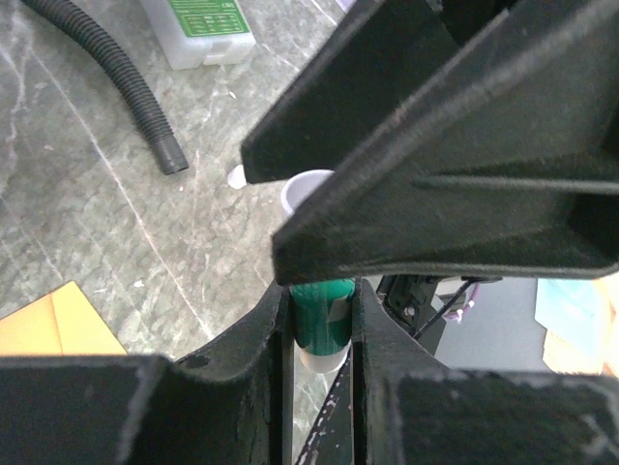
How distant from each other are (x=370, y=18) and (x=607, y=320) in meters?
1.034

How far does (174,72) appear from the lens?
1.435 feet

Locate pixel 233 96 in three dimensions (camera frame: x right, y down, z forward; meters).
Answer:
(-0.082, -0.150, 0.470)

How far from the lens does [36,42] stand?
0.372 meters

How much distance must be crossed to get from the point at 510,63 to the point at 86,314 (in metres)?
0.357

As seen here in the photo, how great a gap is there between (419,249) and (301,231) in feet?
0.093

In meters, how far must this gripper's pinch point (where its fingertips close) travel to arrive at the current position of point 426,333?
0.438

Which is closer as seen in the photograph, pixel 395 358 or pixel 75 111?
pixel 395 358

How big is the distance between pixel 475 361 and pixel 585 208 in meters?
0.572

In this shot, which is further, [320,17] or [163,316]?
[320,17]

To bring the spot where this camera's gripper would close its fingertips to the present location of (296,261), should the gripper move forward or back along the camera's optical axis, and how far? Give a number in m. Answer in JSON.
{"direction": "back", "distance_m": 0.064}

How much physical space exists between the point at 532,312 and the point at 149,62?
71.1cm

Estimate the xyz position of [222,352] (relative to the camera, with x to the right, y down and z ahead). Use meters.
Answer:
(-0.017, 0.024, 0.084)

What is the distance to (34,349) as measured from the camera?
32.0cm

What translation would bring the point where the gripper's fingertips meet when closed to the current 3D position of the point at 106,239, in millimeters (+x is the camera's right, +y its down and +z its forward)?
(-176, -12, 216)

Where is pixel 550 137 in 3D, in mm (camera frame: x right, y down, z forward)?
(50, -20, 81)

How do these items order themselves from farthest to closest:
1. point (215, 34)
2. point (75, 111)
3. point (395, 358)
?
point (215, 34)
point (75, 111)
point (395, 358)

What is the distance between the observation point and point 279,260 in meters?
0.085

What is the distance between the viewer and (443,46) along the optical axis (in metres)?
0.117

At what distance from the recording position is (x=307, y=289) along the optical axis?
116 mm

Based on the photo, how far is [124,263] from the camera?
36.9cm

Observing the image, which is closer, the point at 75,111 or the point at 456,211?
the point at 456,211

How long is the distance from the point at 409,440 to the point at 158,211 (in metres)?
0.393

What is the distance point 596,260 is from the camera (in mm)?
92

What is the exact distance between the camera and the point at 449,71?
0.242 ft

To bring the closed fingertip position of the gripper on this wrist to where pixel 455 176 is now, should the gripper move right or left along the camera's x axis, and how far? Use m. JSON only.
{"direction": "right", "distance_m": 0.022}

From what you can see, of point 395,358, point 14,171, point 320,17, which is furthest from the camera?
point 320,17
